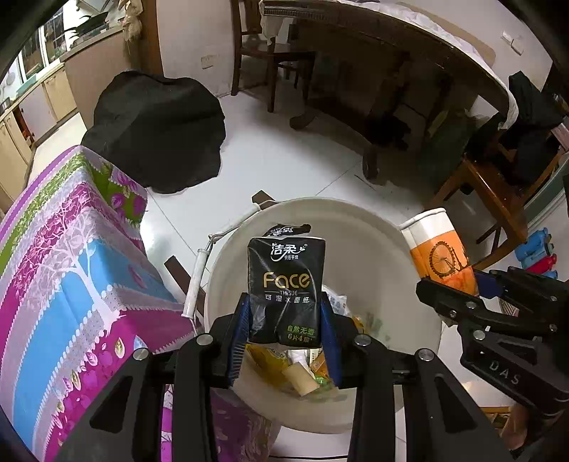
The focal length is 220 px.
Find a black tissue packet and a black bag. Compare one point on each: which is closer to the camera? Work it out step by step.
Black tissue packet: pixel (286, 284), depth ≈ 10.9 cm
Black bag: pixel (157, 128), depth ≈ 74.0 cm
Comparison: 10.9 < 74.0
Closer: black tissue packet
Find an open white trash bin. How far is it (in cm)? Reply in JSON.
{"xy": [373, 227], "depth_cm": 24.6}
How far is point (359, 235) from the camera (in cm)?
26.4
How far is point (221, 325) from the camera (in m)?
0.088
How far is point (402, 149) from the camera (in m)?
1.154
